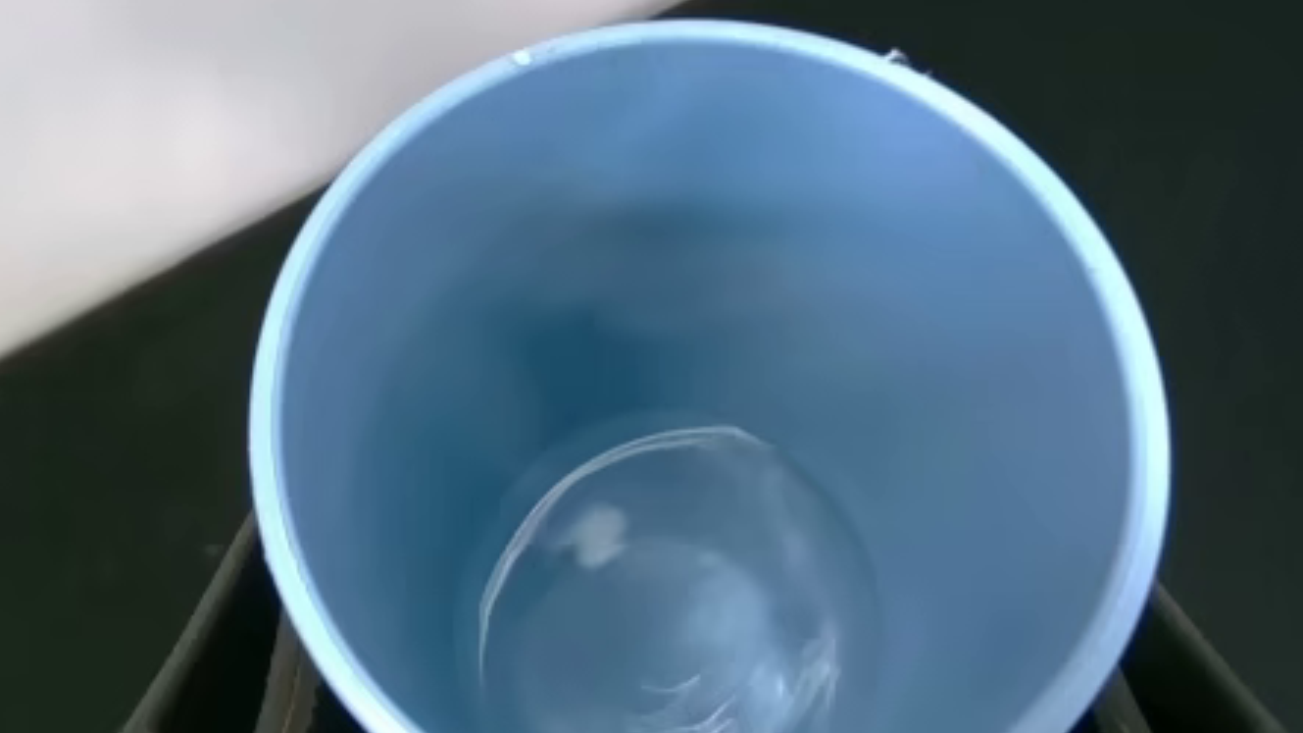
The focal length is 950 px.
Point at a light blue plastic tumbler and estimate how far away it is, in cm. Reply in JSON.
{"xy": [707, 431], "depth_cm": 13.4}
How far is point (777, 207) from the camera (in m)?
0.102
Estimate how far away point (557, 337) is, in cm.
11.9
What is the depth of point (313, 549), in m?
0.077
